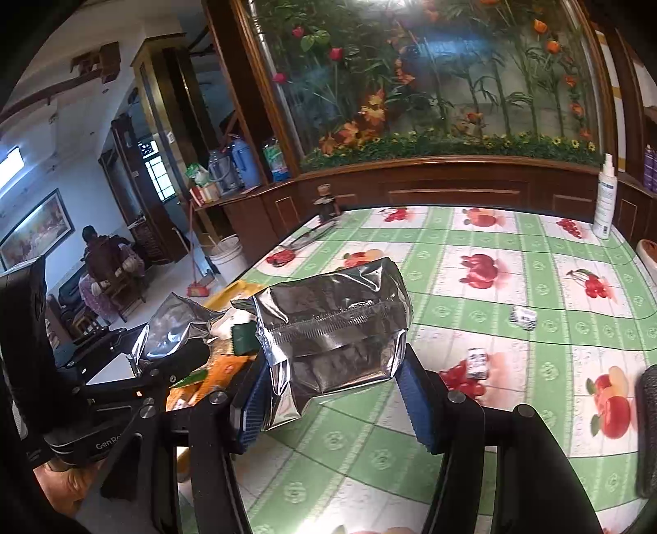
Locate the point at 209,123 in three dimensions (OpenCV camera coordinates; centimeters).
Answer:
(-111.6, -141.7, 172.0)

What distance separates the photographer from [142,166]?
2.535 meters

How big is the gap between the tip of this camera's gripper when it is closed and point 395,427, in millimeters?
136

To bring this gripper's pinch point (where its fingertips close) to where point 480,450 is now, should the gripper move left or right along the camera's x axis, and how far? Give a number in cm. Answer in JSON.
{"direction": "right", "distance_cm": 3.8}

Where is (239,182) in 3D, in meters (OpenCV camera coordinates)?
(-0.673, -0.709, 1.597)

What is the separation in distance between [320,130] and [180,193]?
148.9cm

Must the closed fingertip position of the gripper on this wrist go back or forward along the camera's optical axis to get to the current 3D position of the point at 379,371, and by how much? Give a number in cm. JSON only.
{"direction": "back", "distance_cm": 2.8}

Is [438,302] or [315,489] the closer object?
[315,489]

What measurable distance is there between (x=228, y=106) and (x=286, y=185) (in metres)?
3.342

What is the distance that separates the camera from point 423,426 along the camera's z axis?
7.1cm

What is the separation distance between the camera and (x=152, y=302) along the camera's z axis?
7.908ft

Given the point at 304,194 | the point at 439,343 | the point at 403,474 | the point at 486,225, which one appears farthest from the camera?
the point at 304,194

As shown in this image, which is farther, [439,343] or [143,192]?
[143,192]

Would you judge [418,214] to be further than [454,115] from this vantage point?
No

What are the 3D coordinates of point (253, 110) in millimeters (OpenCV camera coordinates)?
(-522, -1113, 1292)

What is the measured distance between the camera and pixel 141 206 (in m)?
2.752

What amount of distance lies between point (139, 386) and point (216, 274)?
2.544 m

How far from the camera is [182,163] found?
5.415ft

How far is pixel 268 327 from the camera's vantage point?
104 mm

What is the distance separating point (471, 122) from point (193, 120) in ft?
6.917

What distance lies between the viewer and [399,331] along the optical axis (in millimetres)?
109

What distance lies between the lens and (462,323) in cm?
27.5

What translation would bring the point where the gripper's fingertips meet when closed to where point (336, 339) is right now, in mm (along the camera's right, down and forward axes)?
(0, -13, -26)

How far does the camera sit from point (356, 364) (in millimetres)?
101

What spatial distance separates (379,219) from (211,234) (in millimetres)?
1947

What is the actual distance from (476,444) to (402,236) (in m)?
0.455

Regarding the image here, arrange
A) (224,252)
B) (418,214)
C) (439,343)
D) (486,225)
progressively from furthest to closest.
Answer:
(224,252)
(418,214)
(486,225)
(439,343)
